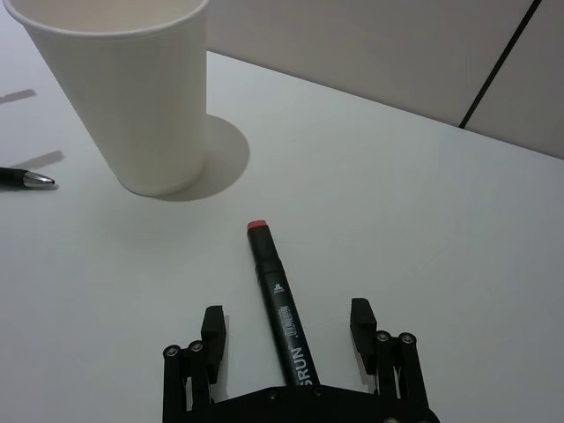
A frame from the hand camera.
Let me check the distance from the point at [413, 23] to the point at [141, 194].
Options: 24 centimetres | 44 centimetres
24 centimetres
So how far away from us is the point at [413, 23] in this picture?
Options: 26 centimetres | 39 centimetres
26 centimetres
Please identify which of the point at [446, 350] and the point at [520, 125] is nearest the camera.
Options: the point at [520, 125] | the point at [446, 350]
the point at [446, 350]
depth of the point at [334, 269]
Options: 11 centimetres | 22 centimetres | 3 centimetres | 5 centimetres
22 centimetres
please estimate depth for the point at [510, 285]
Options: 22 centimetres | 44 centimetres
22 centimetres
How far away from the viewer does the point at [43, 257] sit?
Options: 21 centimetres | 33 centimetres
21 centimetres
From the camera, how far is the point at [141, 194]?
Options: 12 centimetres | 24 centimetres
24 centimetres
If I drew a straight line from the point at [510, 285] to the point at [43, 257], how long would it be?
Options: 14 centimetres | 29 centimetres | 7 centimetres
29 centimetres
